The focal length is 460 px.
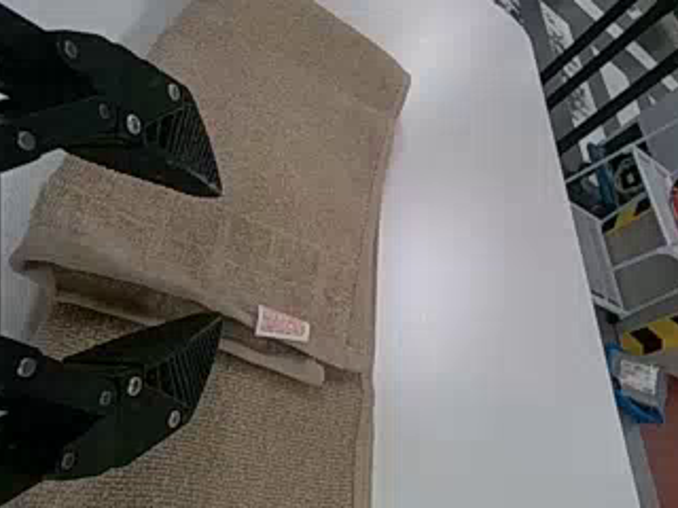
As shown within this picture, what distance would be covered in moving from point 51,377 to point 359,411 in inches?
6.51

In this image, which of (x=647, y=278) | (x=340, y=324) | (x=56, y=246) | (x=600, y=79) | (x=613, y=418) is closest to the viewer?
(x=56, y=246)

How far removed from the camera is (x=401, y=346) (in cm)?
30.2

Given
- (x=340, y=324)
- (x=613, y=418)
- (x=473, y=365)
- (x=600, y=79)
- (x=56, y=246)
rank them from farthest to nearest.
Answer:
(x=600, y=79), (x=613, y=418), (x=473, y=365), (x=340, y=324), (x=56, y=246)

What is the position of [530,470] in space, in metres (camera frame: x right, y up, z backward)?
(0.134, -0.152, -0.308)

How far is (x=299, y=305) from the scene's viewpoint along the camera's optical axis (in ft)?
0.862

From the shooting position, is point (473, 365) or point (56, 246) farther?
point (473, 365)

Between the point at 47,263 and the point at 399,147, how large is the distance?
0.931ft

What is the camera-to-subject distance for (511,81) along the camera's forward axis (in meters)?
0.606

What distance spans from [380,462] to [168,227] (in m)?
0.170

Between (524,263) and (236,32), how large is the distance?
0.312 meters

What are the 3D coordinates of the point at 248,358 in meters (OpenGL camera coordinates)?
(-0.044, -0.052, -0.234)

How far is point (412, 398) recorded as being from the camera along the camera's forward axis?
0.940 feet

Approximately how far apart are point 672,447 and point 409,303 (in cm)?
225.8

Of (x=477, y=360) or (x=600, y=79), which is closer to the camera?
(x=477, y=360)

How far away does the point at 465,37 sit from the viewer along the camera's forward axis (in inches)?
23.40

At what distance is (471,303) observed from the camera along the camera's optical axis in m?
0.357

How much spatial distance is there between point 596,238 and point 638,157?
48.3cm

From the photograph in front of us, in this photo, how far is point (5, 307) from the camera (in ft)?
0.683

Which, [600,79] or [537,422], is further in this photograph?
[600,79]

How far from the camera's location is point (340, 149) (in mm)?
345

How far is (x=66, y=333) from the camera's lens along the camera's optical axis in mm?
207

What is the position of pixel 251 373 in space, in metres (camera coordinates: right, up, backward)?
(-0.043, -0.059, -0.233)
